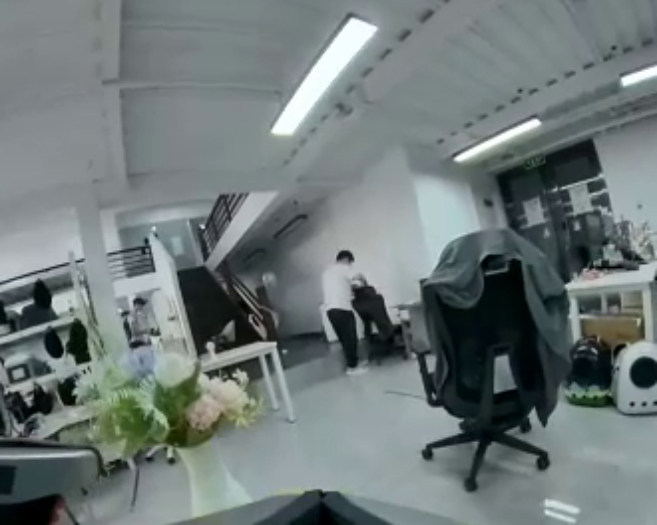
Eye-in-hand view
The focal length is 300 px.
Depth check: is the surface at (231, 187) in front of the surface at (490, 508) from the camera's point of view? (Y/N)
N.

How far apart, point to point, are the surface at (327, 368) and the surface at (444, 102), in m?
3.59 m.

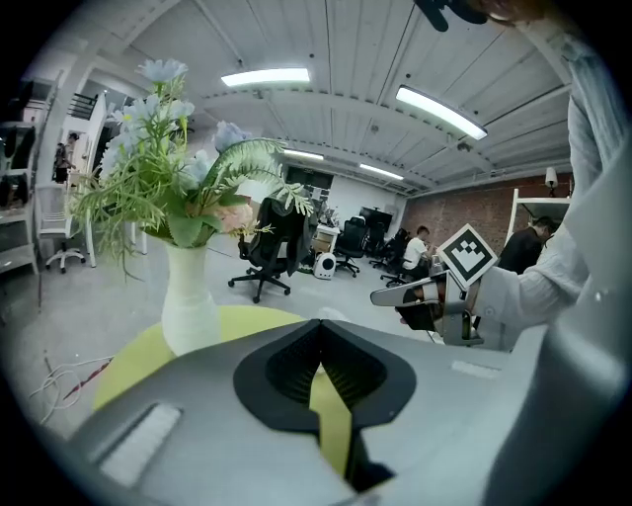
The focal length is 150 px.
Depth check: is the surface at (356, 308) in front of the surface at (309, 137) from the camera's point of view? (Y/N)
Y.

How far apart, point to point, are the surface at (284, 222) and the surface at (309, 137), in m?
3.32 m.

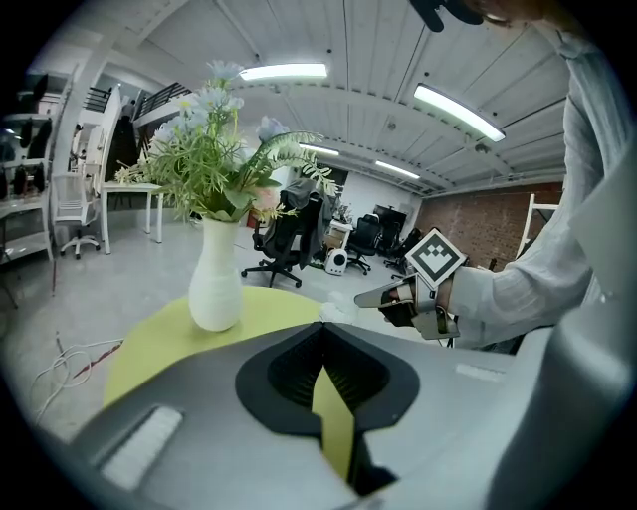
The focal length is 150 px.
Depth check: is the surface at (282, 263) in front of the surface at (333, 267) from the camera's point of view? (Y/N)
Y.

How far apart, point to point, are the surface at (261, 297) and the surface at (284, 281), in m?
1.38 m.

